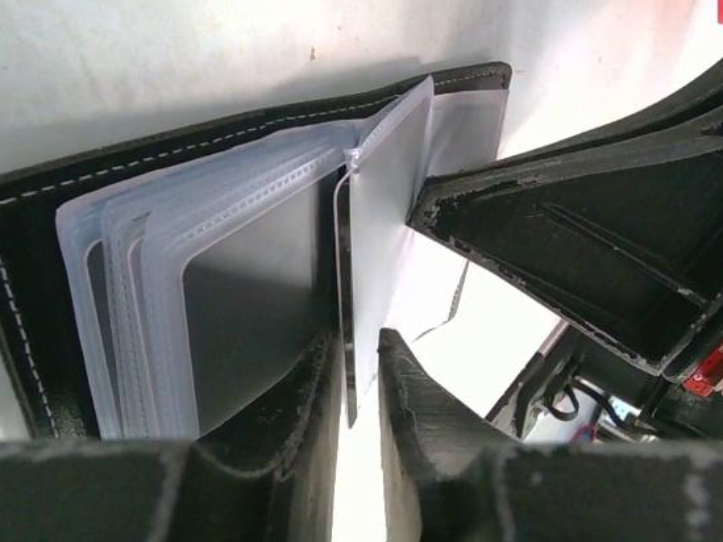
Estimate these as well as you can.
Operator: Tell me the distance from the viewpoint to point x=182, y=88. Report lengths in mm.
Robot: 102
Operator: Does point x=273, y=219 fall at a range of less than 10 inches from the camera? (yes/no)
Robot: Yes
